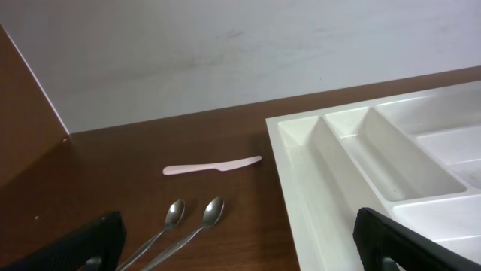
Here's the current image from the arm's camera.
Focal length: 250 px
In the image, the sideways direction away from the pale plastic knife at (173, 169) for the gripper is right.
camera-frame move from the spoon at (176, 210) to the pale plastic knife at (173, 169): 32 millimetres left, 42 millimetres up and 100 millimetres forward
